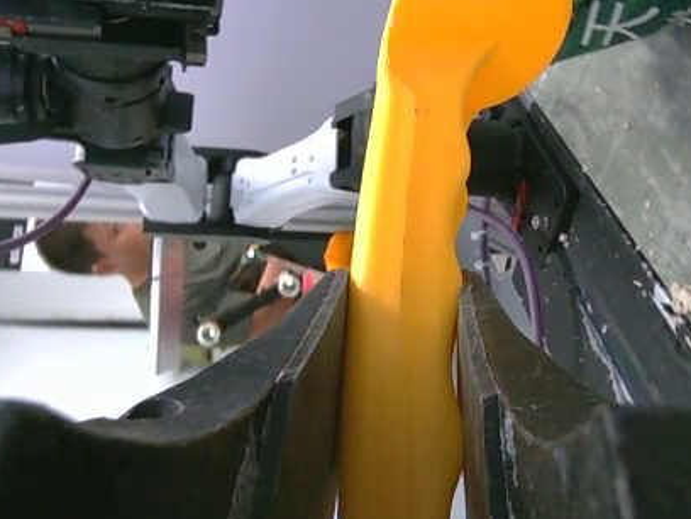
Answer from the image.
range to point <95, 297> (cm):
355
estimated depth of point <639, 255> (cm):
36
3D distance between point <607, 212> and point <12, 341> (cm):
349
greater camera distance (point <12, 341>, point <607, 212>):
point <12, 341>
